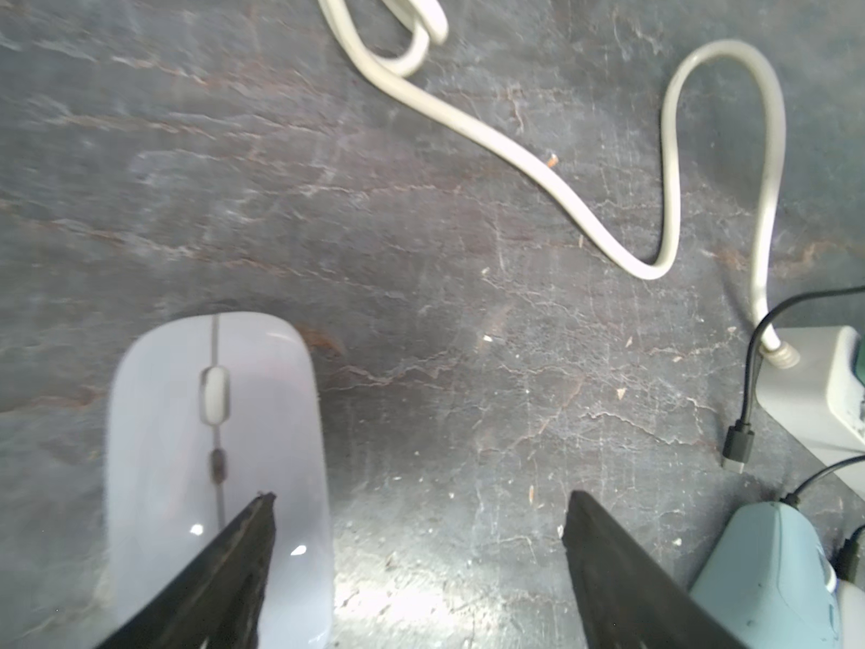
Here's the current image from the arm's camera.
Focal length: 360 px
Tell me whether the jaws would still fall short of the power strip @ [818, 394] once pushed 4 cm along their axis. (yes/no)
yes
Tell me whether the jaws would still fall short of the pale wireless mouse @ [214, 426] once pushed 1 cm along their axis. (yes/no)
yes
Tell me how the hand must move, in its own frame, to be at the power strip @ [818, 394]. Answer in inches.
right: 8 in, down: 1 in and forward: 3 in
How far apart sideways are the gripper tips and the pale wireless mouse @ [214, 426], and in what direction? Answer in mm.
left: 61 mm
